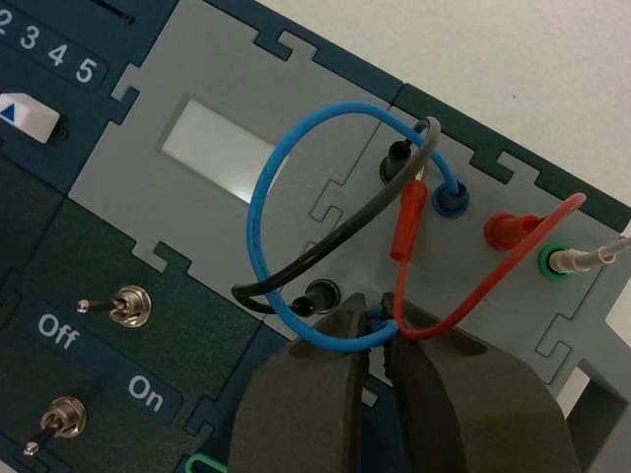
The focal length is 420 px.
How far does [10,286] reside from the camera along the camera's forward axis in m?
0.187

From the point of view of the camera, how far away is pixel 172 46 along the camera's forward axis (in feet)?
0.580

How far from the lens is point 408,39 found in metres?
0.244

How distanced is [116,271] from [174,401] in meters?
0.057

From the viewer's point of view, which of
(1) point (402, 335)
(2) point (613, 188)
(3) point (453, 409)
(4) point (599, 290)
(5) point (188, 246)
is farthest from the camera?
(2) point (613, 188)

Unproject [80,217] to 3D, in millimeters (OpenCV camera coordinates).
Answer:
(-96, -8, 182)

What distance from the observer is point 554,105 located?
228 millimetres

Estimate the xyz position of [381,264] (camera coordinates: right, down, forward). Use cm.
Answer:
(2.5, 1.1, 15.8)

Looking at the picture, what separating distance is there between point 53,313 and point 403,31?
0.232m

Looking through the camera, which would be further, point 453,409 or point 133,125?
point 133,125

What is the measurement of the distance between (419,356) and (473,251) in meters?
0.077

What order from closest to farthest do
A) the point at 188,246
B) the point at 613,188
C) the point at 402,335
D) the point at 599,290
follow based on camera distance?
1. the point at 402,335
2. the point at 599,290
3. the point at 188,246
4. the point at 613,188

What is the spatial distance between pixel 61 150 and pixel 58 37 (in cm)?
4.8

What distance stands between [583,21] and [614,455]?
0.226m

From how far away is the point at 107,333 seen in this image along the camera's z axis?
17.8 centimetres

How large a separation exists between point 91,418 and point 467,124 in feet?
0.626

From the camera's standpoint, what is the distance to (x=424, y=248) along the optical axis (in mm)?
156

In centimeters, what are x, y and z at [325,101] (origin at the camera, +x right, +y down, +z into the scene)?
(0.5, -5.3, 16.5)

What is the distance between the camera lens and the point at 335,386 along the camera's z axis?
7.5 centimetres

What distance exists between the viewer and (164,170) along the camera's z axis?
0.578 ft

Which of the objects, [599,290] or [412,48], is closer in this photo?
[599,290]

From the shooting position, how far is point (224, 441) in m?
0.168

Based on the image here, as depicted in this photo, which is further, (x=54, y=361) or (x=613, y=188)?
(x=613, y=188)
